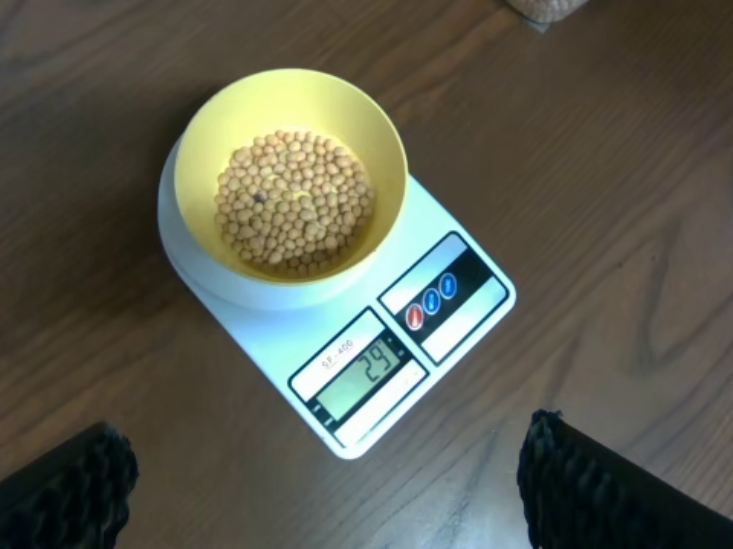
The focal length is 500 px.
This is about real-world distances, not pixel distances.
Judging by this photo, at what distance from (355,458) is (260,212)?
0.158 meters

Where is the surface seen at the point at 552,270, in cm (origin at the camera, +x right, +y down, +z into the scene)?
(12.4, -0.3, 34.3)

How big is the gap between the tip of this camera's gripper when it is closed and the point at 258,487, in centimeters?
22.4

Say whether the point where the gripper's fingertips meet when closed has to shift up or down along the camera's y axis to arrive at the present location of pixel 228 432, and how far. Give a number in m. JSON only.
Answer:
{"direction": "down", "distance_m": 0.063}

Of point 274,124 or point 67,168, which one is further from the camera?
point 67,168

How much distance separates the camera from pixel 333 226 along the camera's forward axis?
0.284 m

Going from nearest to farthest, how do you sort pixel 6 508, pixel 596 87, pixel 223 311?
pixel 6 508
pixel 223 311
pixel 596 87

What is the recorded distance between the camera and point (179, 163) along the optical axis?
0.799ft

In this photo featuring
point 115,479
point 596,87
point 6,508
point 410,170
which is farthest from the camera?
point 596,87

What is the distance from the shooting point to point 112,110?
0.338m

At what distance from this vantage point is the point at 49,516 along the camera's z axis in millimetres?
66

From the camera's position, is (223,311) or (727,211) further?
(727,211)

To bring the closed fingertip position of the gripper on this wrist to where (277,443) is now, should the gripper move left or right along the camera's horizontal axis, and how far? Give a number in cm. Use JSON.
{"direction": "left", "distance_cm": 4.6}

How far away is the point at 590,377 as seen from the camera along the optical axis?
329 millimetres

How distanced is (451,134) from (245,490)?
27.3 cm

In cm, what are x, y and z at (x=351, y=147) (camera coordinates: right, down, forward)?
(-0.9, -7.6, 29.5)

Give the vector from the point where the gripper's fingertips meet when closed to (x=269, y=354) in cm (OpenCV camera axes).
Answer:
(-4.9, 1.3, 19.2)

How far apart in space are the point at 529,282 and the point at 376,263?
0.352ft

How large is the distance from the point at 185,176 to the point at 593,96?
0.303m

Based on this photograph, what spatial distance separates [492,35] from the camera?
0.385 meters

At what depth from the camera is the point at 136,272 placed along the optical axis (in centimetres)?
31.3

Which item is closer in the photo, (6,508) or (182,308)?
(6,508)

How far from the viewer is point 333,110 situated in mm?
283

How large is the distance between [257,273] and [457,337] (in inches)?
5.09

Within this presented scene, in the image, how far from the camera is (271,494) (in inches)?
11.45

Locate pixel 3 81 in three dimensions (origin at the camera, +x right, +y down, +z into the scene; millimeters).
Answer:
(-261, -139, 335)

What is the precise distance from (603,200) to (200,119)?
27.5 cm
